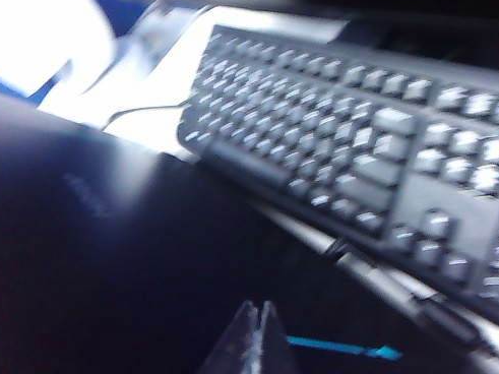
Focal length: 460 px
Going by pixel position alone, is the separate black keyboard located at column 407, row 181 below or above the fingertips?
above

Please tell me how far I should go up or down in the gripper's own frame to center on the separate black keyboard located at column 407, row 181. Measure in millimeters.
103 down

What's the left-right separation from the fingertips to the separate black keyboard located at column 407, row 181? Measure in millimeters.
74 to the right

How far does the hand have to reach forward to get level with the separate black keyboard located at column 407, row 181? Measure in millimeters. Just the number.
175

